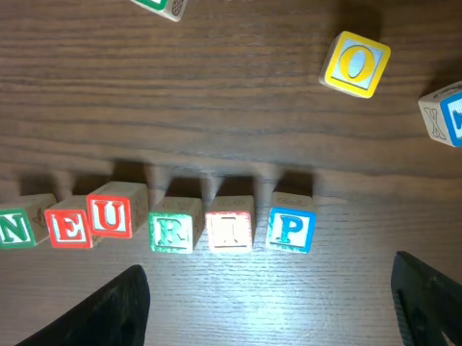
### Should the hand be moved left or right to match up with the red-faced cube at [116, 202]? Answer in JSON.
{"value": "left"}

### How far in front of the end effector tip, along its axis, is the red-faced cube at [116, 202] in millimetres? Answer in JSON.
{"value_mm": 108}

